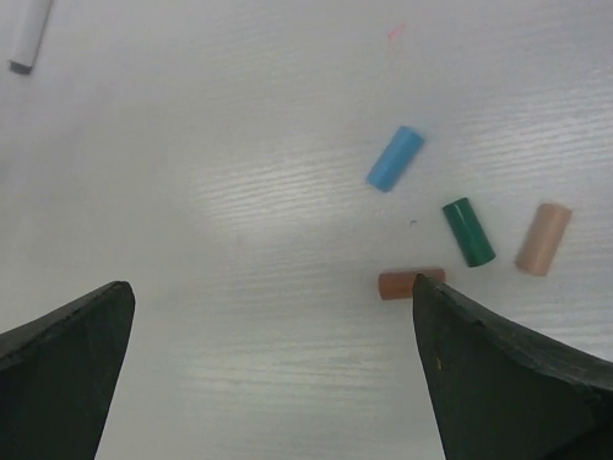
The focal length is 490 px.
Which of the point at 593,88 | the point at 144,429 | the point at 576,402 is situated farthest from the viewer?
the point at 144,429

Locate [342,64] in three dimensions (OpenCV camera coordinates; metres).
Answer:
(0.017, -0.081, 0.236)

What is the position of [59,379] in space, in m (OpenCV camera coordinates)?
(-0.052, 0.032, 0.099)

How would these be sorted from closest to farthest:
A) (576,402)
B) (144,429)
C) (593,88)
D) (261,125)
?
(576,402), (593,88), (261,125), (144,429)

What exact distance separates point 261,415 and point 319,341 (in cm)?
5.4

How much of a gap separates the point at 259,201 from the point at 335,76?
0.07m

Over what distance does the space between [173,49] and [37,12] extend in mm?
103

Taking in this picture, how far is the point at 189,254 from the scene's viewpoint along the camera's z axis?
0.877 feet

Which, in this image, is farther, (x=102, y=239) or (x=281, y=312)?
(x=102, y=239)

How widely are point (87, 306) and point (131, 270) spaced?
6.78 inches

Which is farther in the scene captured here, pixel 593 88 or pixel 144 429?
pixel 144 429

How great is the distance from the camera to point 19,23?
29.4 cm

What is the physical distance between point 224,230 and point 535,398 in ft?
0.66

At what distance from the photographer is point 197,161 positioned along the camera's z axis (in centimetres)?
26.2

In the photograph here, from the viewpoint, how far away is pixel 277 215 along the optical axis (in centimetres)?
25.0

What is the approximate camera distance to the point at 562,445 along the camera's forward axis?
0.07m

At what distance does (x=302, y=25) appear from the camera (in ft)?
0.79

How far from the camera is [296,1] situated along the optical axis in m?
0.24

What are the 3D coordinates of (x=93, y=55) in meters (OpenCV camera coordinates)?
(-0.126, -0.103, 0.280)

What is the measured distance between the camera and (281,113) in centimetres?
24.7

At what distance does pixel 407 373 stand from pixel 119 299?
0.15 m

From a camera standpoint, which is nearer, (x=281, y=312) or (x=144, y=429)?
(x=281, y=312)

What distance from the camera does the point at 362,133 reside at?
0.23 m
